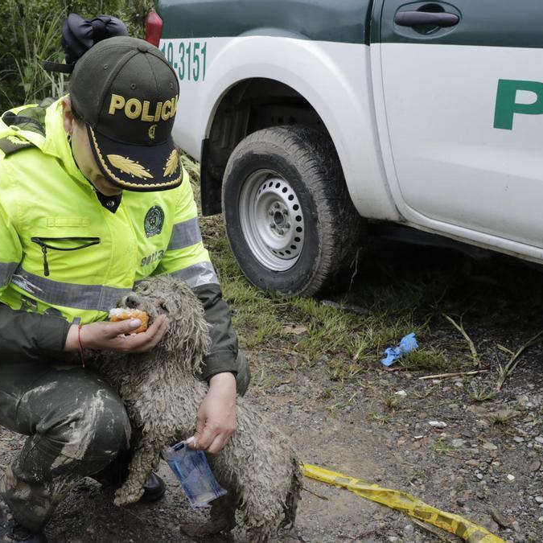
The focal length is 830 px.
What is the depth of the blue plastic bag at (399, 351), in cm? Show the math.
Endpoints: (380, 362), (416, 338)
True size ≈ 19.4 cm
Size in the image = √((416 − 380)² + (362 − 338)²) = 43 px
Depth = focal length × true size ÷ size in the image = 830 × 19.4 ÷ 43 = 374.5 cm
